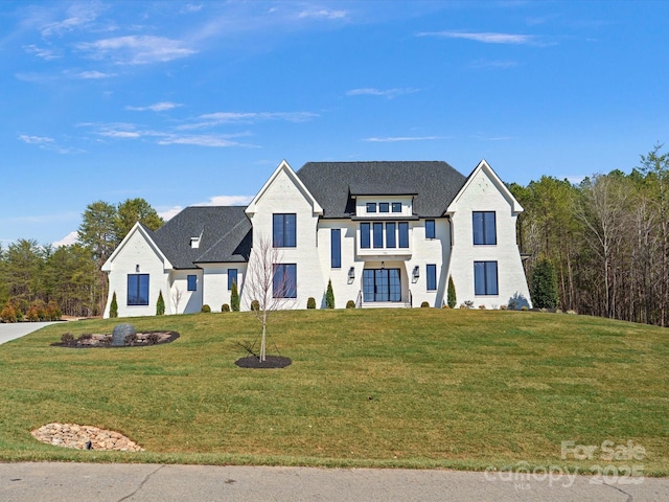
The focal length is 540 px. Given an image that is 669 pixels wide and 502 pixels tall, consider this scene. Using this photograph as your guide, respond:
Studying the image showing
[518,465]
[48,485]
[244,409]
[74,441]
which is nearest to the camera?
[48,485]

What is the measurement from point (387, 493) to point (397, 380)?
30.0 feet

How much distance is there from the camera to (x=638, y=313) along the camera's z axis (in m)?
44.4

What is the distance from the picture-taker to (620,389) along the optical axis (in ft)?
52.2

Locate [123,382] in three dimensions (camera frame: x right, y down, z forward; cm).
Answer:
(-619, 386, 1574)

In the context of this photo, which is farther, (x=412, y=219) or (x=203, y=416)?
(x=412, y=219)

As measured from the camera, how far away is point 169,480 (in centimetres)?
749

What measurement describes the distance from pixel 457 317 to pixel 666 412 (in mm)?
11588

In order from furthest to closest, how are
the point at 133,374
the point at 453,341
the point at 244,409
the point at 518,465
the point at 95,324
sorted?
the point at 95,324 > the point at 453,341 > the point at 133,374 > the point at 244,409 > the point at 518,465

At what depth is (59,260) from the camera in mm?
68750

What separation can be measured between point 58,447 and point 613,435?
12002 millimetres

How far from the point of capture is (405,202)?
32.5m

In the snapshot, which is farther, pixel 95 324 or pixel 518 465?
pixel 95 324

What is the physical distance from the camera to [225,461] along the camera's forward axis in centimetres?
855

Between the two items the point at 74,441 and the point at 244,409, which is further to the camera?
the point at 244,409

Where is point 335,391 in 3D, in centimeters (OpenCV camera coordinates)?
(1, 396, 1508)

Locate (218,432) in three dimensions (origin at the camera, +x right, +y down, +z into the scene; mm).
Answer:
(-2630, 4129, 12188)

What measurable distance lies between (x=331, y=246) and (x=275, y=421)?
67.0ft

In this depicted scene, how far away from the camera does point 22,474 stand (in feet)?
25.2

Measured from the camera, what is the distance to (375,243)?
32.1 m

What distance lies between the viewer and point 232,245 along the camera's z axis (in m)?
34.4

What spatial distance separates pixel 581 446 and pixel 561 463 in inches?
110

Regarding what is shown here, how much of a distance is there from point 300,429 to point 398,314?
14188 mm
